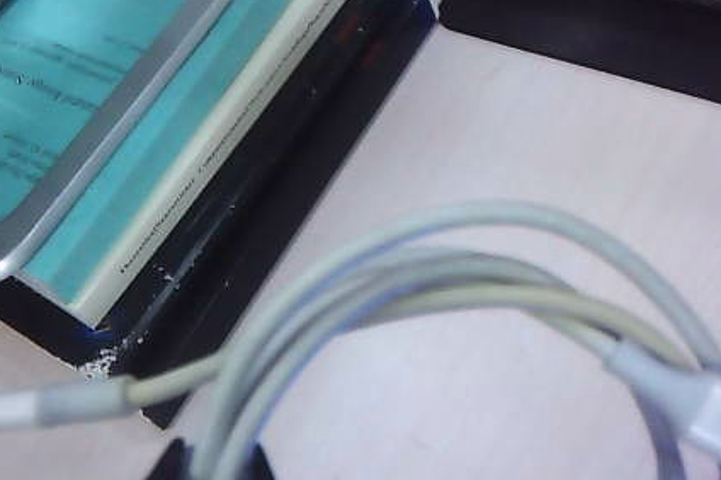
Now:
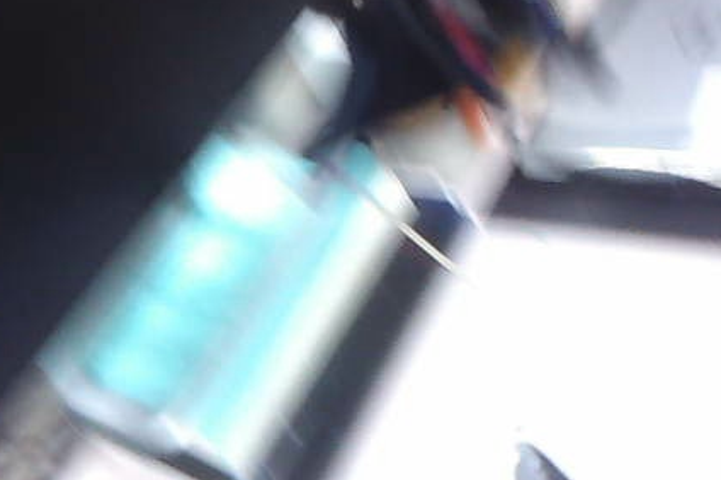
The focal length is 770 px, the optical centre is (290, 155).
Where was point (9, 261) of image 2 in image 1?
out of view
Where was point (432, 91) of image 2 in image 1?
out of view
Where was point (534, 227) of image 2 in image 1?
[514, 40]
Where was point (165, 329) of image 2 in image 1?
out of view
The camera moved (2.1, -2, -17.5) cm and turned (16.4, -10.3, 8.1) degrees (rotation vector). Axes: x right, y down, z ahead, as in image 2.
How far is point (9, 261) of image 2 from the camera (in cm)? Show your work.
Match in image 1: out of view, so can't triangulate
Depth by eye: about 44.4 cm
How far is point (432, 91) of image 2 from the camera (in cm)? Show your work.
Match in image 1: out of view, so can't triangulate
Depth by eye: about 28.9 cm
